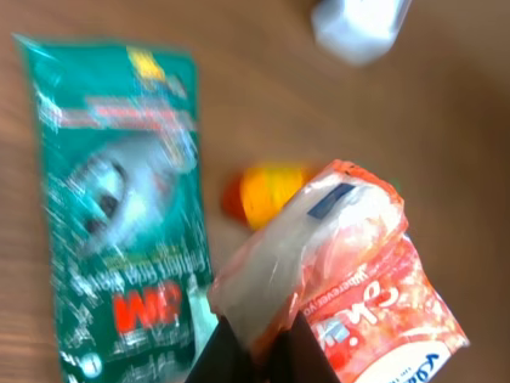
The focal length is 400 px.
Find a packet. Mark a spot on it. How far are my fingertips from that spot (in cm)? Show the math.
Where the fingertips would meet: at (259, 332), depth ≈ 9.5 cm
Packet: at (114, 89), depth ≈ 31.5 cm
Forward = object depth - fingertip depth = 31.5 - 9.5 = 22.0 cm
Right of the fingertips ≈ -11.8 cm
Down from the fingertips ≈ -11.7 cm
Total distance = √(forward² + right² + down²) = √(22.0² + (-11.8)² + (-11.7)²) = 27.6 cm
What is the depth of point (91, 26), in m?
0.32
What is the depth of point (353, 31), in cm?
45.6
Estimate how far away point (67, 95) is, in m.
0.30
